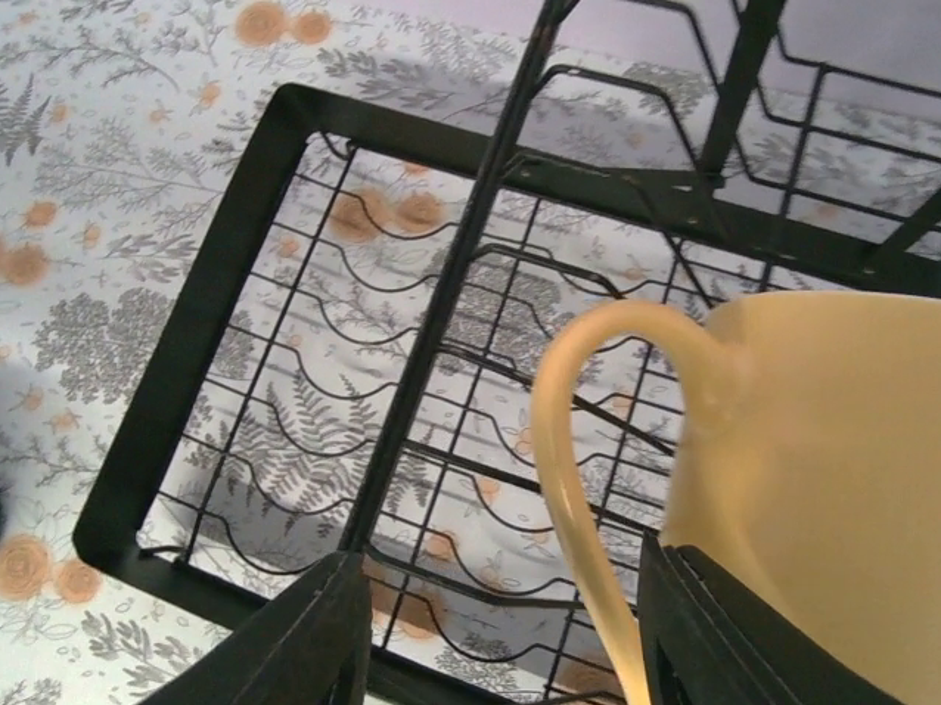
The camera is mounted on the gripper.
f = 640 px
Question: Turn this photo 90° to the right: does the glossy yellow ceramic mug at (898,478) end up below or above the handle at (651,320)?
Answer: below

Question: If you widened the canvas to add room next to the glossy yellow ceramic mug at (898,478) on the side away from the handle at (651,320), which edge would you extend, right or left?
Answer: right

